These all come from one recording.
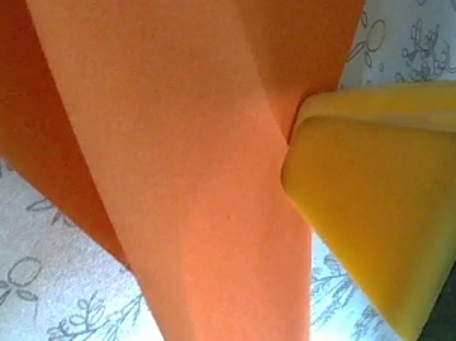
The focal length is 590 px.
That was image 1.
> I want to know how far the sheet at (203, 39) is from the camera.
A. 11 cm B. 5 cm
A
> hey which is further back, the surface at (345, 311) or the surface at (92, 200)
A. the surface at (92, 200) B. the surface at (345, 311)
B
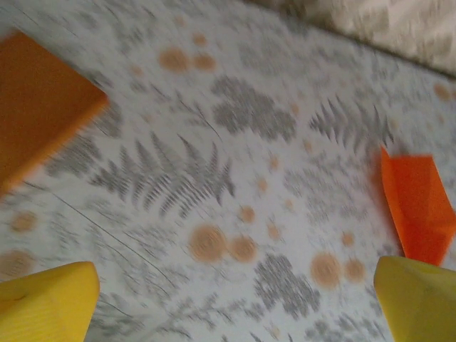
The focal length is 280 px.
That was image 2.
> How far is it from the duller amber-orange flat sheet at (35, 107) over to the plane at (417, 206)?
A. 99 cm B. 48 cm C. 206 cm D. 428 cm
B
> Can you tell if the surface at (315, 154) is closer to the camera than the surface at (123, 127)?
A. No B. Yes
A
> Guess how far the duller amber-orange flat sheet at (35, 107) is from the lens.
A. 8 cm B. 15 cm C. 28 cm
C
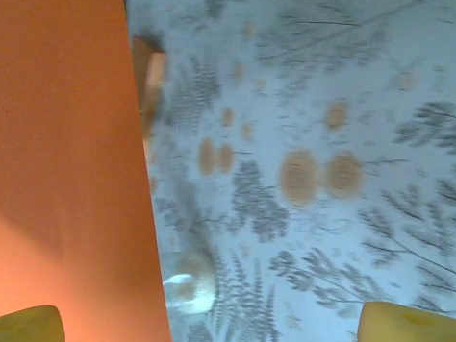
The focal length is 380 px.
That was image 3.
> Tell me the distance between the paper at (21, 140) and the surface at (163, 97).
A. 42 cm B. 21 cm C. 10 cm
A
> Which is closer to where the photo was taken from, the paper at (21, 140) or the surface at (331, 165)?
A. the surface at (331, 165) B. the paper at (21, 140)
B
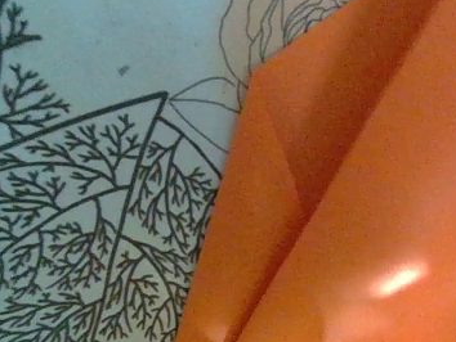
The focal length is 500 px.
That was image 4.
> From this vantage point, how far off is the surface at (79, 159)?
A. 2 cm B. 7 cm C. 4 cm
B
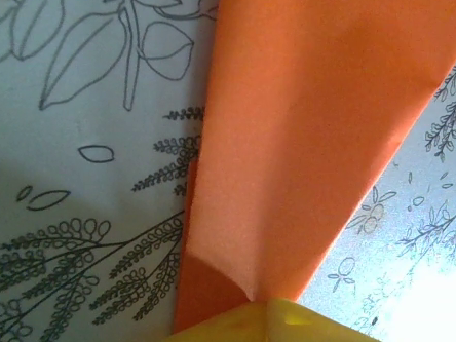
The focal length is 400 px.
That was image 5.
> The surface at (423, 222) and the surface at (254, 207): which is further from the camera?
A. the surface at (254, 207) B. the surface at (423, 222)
B
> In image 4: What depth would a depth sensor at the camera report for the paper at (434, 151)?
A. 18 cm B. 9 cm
B
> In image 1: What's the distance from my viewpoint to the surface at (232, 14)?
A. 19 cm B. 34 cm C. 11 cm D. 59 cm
C
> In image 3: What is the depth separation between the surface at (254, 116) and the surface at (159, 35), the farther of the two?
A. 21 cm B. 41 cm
A
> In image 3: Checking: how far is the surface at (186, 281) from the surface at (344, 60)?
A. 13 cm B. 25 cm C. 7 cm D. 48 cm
B
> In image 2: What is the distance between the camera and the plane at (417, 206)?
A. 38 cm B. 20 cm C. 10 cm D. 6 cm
A
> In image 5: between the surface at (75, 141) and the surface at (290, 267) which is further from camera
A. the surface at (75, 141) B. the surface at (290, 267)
B
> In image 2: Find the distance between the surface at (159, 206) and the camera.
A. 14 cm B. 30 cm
B
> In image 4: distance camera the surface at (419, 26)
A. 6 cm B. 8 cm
B
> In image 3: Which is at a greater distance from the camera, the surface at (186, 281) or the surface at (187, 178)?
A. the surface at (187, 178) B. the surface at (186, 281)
A
